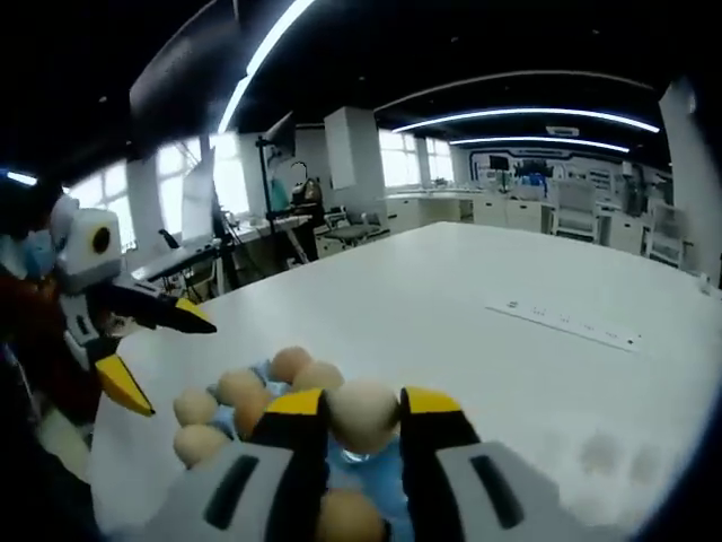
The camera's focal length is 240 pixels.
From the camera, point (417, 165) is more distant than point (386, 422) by 5.51 meters.
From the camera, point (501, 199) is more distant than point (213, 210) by 1.58 meters.
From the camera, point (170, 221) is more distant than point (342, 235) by 0.61 meters.
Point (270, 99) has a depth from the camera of 2.84 meters.
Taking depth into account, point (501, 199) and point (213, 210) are 2.47 meters apart.
